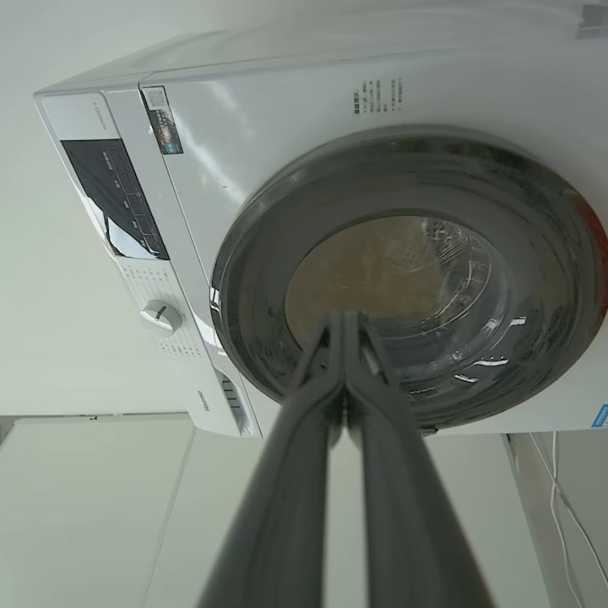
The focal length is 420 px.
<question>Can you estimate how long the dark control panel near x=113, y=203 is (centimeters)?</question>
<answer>14.8 cm</answer>
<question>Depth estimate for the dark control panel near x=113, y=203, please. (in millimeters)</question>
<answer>485 mm</answer>
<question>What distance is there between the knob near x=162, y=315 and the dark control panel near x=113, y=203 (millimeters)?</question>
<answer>164 mm</answer>
